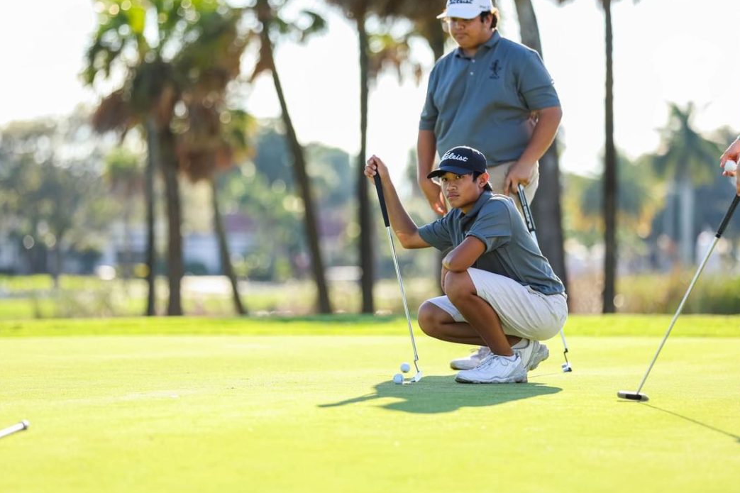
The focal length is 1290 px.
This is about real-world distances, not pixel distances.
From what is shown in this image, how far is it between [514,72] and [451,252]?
1.65m

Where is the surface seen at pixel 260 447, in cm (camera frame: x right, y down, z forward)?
(-34, 63, 404)

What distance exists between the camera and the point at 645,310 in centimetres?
3063

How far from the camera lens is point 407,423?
4543 millimetres

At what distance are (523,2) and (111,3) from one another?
13696mm

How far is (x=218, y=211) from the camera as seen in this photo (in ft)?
136

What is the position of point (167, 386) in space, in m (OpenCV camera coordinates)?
(-0.92, 0.64, 5.84)

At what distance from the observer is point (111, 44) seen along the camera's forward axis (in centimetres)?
3351

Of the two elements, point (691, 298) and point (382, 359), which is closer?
point (382, 359)

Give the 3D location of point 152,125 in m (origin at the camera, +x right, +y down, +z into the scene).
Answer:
(-5.98, -3.34, 35.31)

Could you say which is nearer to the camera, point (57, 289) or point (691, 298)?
point (691, 298)

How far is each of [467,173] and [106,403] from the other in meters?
2.05

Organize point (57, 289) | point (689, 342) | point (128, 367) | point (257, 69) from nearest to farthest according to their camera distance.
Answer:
point (128, 367), point (689, 342), point (257, 69), point (57, 289)

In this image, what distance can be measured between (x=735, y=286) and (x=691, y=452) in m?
28.9

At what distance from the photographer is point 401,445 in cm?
406

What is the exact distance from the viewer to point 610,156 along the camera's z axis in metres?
26.9

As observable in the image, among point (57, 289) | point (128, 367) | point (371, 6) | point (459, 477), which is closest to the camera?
point (459, 477)

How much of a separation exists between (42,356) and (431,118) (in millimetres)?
2868

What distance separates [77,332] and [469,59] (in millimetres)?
7390

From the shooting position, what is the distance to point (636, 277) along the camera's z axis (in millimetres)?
36624

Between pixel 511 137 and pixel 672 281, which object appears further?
pixel 672 281

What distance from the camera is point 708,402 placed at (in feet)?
17.4

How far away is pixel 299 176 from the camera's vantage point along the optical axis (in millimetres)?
31172
